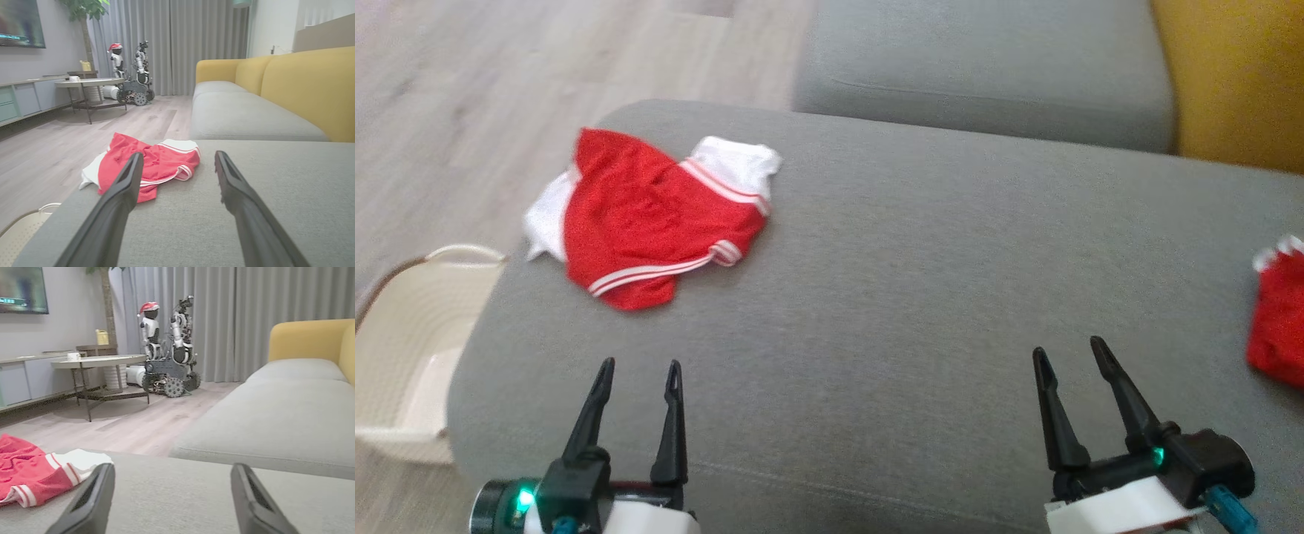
### Taking the round table at (96, 363) as the reference, how far behind it is point (308, 310) in depth?
1.16m.

### Checking: how far is point (96, 493) from my camera right now?
0.09m.

### Is point (279, 312) more remote from the camera than point (322, 454)? Reply YES or NO.
YES.

### Depth of point (320, 378) from the viewer?
1.61m.

### From where this photo was taken, how far away is point (317, 302)?
3.42m.

